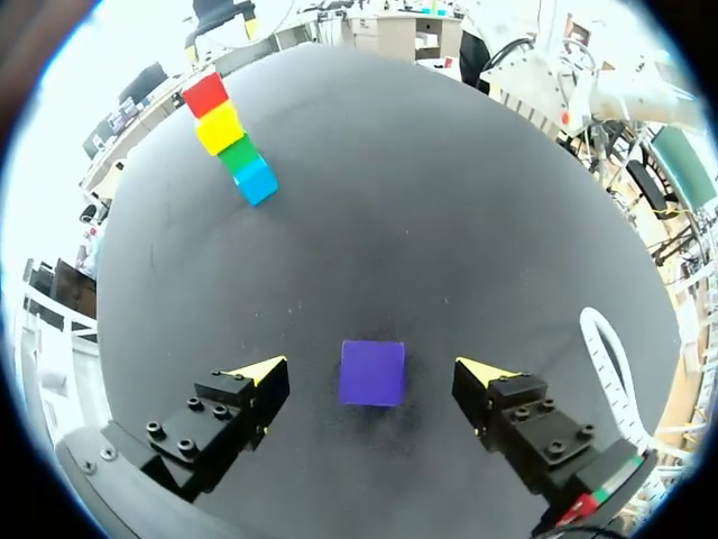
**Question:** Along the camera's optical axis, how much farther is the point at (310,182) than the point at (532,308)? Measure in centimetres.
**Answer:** around 5.6 centimetres

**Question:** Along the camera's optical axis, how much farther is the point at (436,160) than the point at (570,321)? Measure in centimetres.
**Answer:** around 6.5 centimetres

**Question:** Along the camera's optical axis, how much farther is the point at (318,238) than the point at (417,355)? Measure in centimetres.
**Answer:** around 3.5 centimetres

